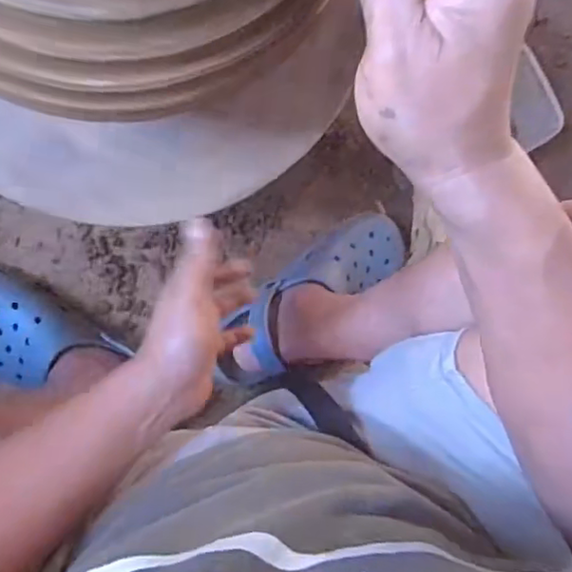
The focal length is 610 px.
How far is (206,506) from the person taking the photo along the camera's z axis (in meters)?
0.339

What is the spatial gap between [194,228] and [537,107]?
51.7 cm

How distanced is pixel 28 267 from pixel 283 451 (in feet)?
1.502

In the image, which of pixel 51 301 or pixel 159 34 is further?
pixel 51 301

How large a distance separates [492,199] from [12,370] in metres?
0.560

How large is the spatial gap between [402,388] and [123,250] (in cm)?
39.5

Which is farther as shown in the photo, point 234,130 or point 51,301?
point 51,301

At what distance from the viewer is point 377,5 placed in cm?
25.0

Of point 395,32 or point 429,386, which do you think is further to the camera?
point 429,386

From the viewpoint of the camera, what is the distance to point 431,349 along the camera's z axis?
471mm

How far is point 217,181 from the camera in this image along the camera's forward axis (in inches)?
19.15

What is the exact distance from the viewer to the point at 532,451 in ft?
1.180

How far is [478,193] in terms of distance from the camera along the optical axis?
0.920 feet

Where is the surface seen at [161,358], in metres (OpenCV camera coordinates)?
(-0.088, 0.048, 0.419)

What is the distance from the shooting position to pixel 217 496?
1.139ft

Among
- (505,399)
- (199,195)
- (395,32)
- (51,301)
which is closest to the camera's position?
(395,32)

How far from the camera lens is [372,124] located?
0.273 m

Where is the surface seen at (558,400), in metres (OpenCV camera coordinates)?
(0.133, 0.054, 0.325)

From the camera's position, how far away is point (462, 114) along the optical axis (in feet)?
0.844

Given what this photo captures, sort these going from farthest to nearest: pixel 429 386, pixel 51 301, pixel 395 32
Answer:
pixel 51 301 > pixel 429 386 > pixel 395 32

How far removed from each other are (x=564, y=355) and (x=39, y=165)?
0.397 metres

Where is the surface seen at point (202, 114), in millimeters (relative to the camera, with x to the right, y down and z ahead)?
(-67, -138, 466)

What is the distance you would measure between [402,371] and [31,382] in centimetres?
40.9
